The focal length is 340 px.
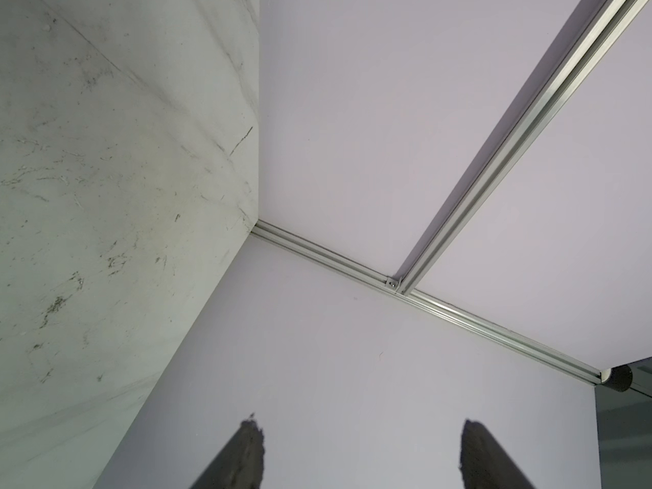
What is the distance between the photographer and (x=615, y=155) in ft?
1.356

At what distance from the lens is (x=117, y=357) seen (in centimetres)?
47.1

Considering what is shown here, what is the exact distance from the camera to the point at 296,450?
670 mm

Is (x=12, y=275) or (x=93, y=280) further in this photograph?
(x=93, y=280)

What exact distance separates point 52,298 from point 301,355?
1.638 ft

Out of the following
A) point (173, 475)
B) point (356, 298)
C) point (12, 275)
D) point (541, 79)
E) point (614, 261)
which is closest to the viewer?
point (12, 275)

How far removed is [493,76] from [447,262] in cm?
37.4

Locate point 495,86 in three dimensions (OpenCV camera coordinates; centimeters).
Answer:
(22.5, -19.4, 43.1)

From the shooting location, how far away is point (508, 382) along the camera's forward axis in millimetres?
784

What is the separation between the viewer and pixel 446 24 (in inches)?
15.94

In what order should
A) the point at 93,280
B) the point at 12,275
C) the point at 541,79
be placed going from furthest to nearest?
1. the point at 541,79
2. the point at 93,280
3. the point at 12,275

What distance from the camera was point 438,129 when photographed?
508 millimetres

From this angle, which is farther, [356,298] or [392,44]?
[356,298]

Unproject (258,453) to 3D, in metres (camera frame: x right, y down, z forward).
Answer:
(-0.016, 0.049, 0.089)

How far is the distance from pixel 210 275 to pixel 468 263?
1.671 ft

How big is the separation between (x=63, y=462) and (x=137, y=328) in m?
0.157

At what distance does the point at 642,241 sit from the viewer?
49.0 cm

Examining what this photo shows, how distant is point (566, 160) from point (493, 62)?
167 mm

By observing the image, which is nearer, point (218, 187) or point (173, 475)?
point (218, 187)

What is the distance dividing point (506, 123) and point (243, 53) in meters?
0.368

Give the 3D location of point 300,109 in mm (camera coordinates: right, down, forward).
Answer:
(-38, -208, 580)

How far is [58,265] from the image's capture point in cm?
31.9

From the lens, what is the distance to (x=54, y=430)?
1.330 feet
